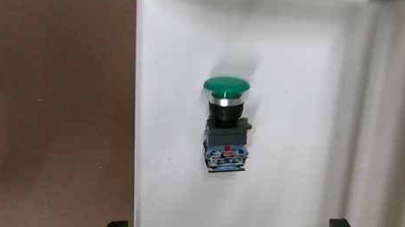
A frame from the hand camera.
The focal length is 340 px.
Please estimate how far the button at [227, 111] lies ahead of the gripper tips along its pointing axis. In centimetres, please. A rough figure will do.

12 centimetres.

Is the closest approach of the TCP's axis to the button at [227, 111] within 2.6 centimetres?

Nope.

